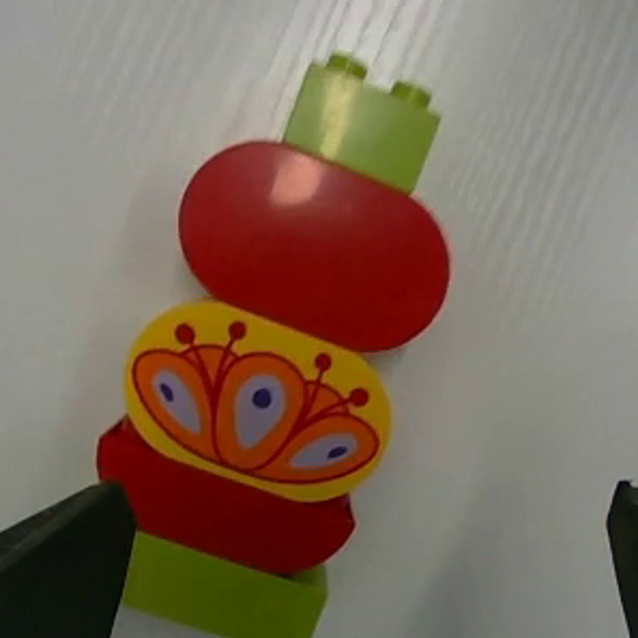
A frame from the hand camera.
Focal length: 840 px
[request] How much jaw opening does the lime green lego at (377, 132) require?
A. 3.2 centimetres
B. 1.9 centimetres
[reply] B. 1.9 centimetres
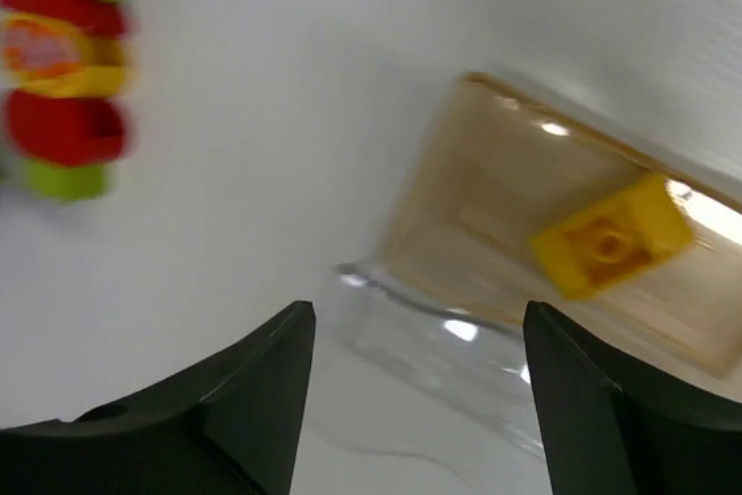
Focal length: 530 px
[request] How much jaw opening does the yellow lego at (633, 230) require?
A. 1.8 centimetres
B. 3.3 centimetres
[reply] B. 3.3 centimetres
